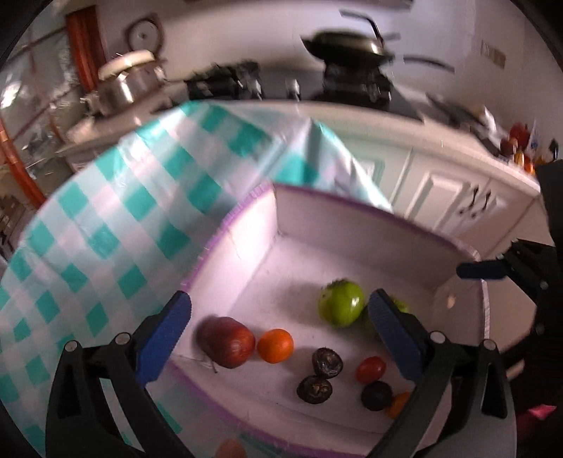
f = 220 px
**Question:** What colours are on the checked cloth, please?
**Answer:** The checked cloth is teal and white.

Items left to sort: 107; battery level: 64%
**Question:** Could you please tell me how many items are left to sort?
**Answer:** 107 items

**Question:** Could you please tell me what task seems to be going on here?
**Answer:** Picking up or placing produce

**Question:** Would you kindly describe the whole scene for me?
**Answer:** A gripper with dark blue pads reaches over a pale, open container holding several round fruit- or vegetable-like items. The container rests on a checked cloth in a kitchen. Behind it are a stove with a black pan, a metal pot on the counter and white cabinets.

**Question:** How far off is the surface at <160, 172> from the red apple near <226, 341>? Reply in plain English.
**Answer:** The red apple near <226, 341> and the surface at <160, 172> sit about 349 mm from each other.

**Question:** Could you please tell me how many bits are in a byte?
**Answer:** Eight bits

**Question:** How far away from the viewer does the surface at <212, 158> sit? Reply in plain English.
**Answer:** The surface at <212, 158> appears at a camera distance of 352 mm.

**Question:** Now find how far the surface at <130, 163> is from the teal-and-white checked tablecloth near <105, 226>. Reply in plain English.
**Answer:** The distance separating the teal-and-white checked tablecloth near <105, 226> and the surface at <130, 163> is roughly 136 mm.

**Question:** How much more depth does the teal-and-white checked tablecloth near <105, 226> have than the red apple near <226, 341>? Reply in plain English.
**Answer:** Relative to the red apple near <226, 341>, the teal-and-white checked tablecloth near <105, 226> is further back by 117 mm.

